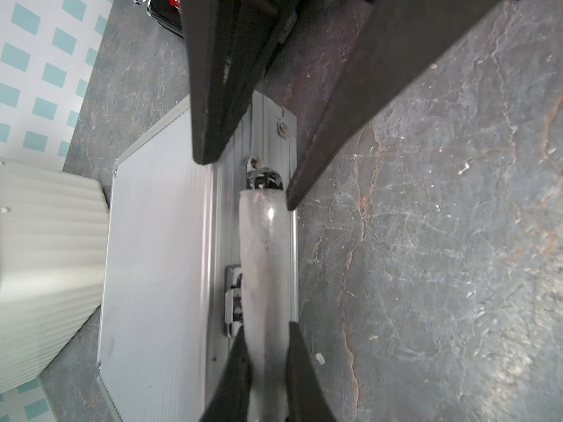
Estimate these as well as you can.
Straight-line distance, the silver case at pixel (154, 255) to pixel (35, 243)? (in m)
0.189m
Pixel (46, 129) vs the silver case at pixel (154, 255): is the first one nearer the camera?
Nope
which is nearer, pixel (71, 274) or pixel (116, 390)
Pixel (116, 390)
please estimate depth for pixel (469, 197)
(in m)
0.158m
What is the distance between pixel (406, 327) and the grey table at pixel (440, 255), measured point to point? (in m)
0.051m
